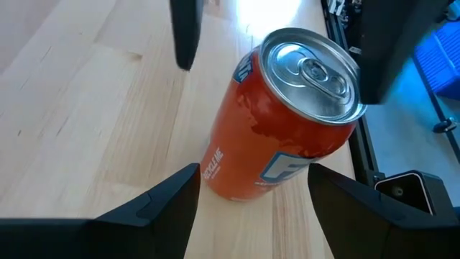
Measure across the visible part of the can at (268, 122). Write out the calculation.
Real span: about 12.2 cm
Edge pixels: (206, 181), (345, 52)
Span in the image = sqrt((345 - 206)^2 + (181 - 52)^2) = 190 px
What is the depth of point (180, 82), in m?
0.232
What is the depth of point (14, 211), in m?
0.148
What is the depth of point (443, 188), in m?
0.186
